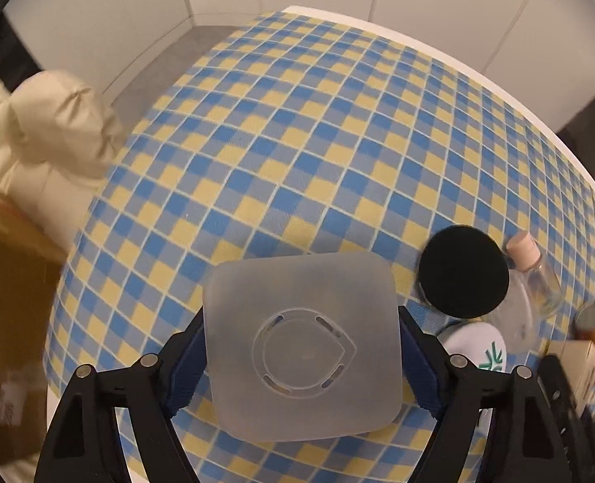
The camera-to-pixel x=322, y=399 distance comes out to 84 mm.
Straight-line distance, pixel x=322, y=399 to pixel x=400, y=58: 247 mm.
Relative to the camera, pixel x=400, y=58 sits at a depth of 165 mm.
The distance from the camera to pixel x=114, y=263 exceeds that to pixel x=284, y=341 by 30 mm.
